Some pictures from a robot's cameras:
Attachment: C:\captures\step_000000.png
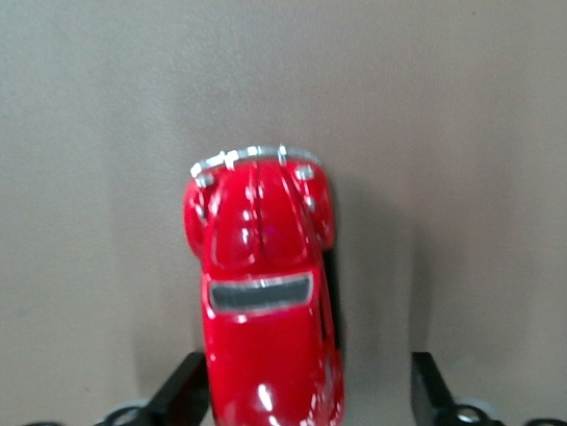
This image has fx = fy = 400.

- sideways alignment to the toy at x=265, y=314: Left: 1.0 centimeters.
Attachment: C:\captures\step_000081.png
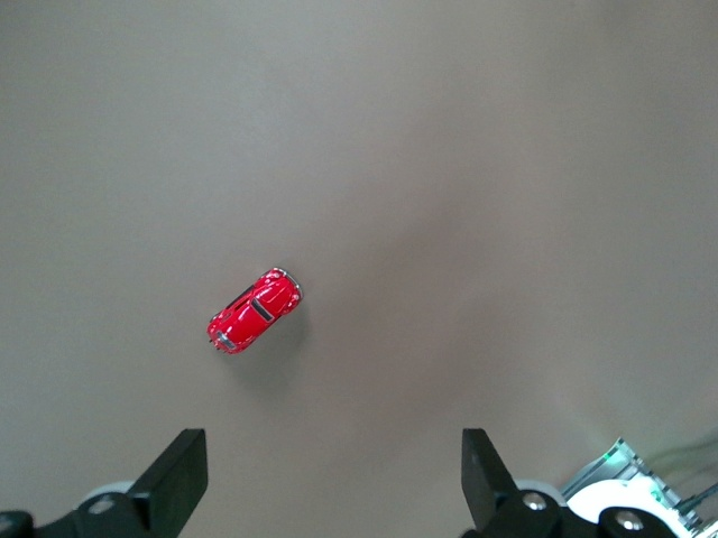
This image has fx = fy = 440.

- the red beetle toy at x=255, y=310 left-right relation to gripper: Left.
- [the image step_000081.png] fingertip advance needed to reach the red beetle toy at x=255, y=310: 27.6 centimeters.
